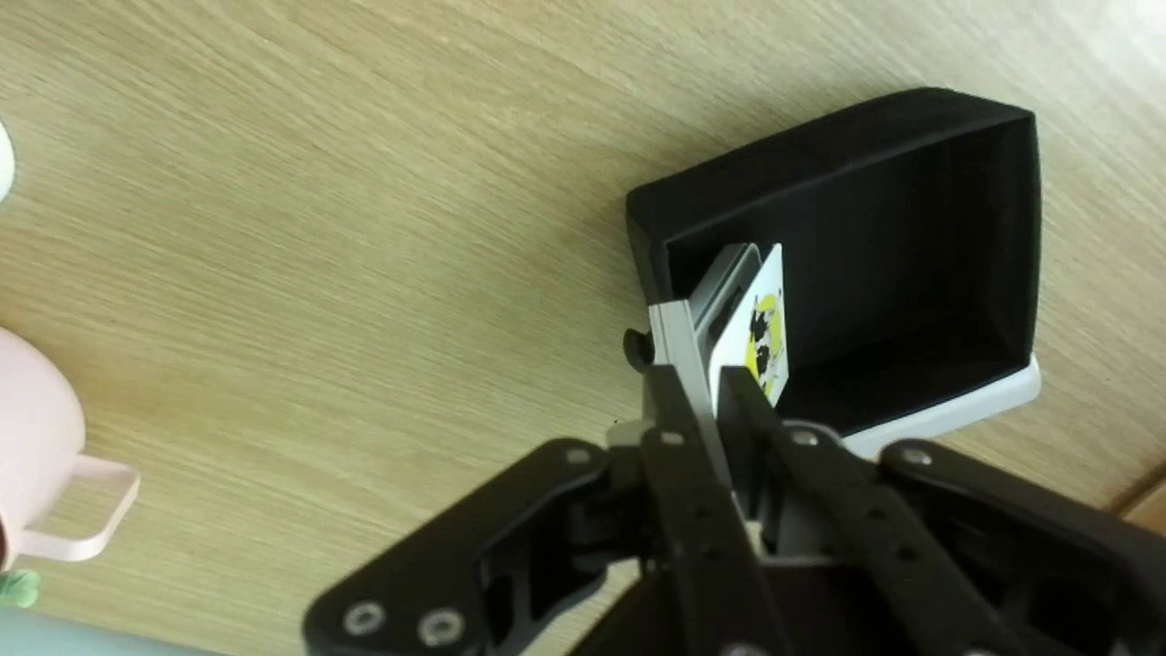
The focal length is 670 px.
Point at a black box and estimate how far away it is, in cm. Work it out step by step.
Pixel: (911, 264)
Edges: (809, 122), (913, 413)
Size in pixels = √((913 − 809)² + (413 − 122)²) = 309 px
Actual size ≈ 15.6 cm
Distance from the camera = focal length × actual size ÷ size in pixels = 670 × 15.6 ÷ 309 = 33.8 cm
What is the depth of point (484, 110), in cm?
30.7
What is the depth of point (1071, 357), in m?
0.42
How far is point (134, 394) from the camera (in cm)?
34.8
